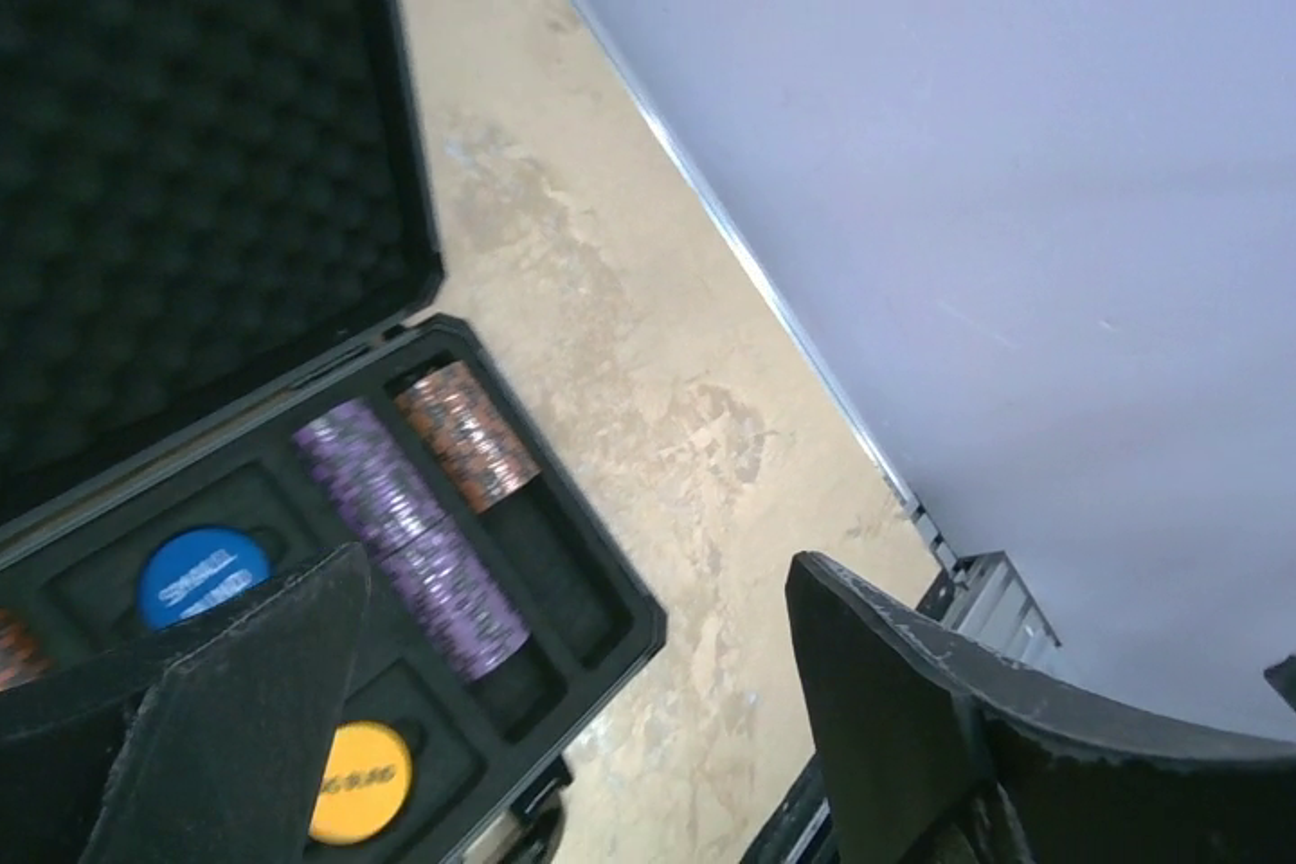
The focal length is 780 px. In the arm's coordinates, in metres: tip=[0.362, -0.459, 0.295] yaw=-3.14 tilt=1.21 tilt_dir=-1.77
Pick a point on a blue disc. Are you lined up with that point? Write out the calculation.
Blue disc: pixel (209, 566)
Going straight down, the gripper lands at: (330, 643)
Offset right in the picture: about -0.059 m
Offset up in the picture: about 0.027 m
Picture right, in the arm's axes = (cos(yaw), sin(yaw)) = (cos(-3.14), sin(-3.14)) = (-1.000, -0.002)
Picture up, in the arm's axes = (-sin(yaw), cos(yaw)) = (0.002, -1.000)
Move = offset right * picture right + offset up * picture up = -0.059 * (-1.000, -0.002) + 0.027 * (0.002, -1.000) = (0.059, -0.027) m
New position = tip + move = (0.362, -0.459) + (0.059, -0.027) = (0.421, -0.486) m
Distance to move = sqrt(0.059^2 + (-0.027)^2) = 0.065 m
Lined up (within 0.02 m)? 0.065 >= 0.02, so no
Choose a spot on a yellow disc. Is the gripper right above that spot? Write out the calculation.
Yellow disc: pixel (368, 773)
Going straight down, the gripper lands at: (330, 643)
Offset right in the picture: about 0.017 m
Offset up in the picture: about -0.057 m
Picture right, in the arm's axes = (cos(yaw), sin(yaw)) = (cos(-3.14), sin(-3.14)) = (-1.000, -0.002)
Picture up, in the arm's axes = (-sin(yaw), cos(yaw)) = (0.002, -1.000)
Move = offset right * picture right + offset up * picture up = 0.017 * (-1.000, -0.002) + (-0.057) * (0.002, -1.000) = (-0.017, 0.057) m
New position = tip + move = (0.362, -0.459) + (-0.017, 0.057) = (0.345, -0.402) m
Distance to move = sqrt((-0.017)^2 + 0.057^2) = 0.059 m
Lined up (within 0.02 m)? 0.059 >= 0.02, so no
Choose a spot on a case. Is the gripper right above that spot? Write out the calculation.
Case: pixel (141, 252)
Going straight down, the gripper lands at: (330, 643)
Offset right in the picture: about -0.102 m
Offset up in the picture: about 0.132 m
Picture right, in the arm's axes = (cos(yaw), sin(yaw)) = (cos(-3.14), sin(-3.14)) = (-1.000, -0.002)
Picture up, in the arm's axes = (-sin(yaw), cos(yaw)) = (0.002, -1.000)
Move = offset right * picture right + offset up * picture up = -0.102 * (-1.000, -0.002) + 0.132 * (0.002, -1.000) = (0.102, -0.132) m
New position = tip + move = (0.362, -0.459) + (0.102, -0.132) = (0.464, -0.591) m
Distance to move = sqrt(0.102^2 + (-0.132)^2) = 0.167 m
Lined up (within 0.02 m)? 0.167 >= 0.02, so no
